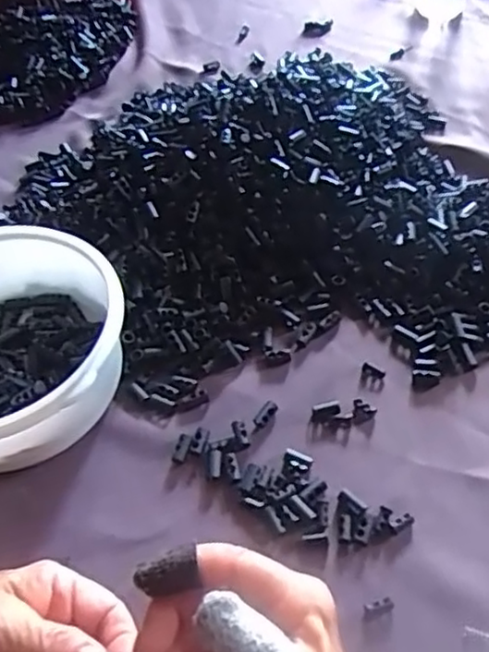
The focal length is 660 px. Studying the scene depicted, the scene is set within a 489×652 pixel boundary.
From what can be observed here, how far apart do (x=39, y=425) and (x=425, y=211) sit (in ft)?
1.085

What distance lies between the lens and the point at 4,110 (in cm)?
66.4

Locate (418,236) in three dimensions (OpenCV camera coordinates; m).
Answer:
(0.136, -0.070, 0.512)

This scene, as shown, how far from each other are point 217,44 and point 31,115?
9.00 inches

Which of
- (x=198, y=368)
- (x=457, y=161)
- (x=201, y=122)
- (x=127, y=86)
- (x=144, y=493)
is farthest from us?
(x=127, y=86)

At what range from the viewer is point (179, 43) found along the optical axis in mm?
730

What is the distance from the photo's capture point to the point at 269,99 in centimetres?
53.5

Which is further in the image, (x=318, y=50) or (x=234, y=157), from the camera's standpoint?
(x=318, y=50)

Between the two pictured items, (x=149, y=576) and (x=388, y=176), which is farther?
(x=388, y=176)

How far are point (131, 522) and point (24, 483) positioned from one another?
0.249 feet

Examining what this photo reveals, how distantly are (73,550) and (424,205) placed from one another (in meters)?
0.358

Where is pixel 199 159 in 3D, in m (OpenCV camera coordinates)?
(-0.036, -0.133, 0.518)

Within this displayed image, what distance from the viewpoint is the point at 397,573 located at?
396 mm

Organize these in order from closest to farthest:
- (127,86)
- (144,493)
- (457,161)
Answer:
(144,493) → (457,161) → (127,86)

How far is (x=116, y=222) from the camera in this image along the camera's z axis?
51.5 centimetres

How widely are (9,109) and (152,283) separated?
30.6cm

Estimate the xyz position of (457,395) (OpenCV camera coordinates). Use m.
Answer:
(0.146, 0.047, 0.458)

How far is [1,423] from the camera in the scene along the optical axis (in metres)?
0.381

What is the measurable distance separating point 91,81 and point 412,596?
569 mm

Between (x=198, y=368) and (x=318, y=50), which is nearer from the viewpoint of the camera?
(x=198, y=368)

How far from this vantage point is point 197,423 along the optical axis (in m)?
0.457

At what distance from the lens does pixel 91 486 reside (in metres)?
0.434

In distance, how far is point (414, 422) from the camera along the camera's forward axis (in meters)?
0.451
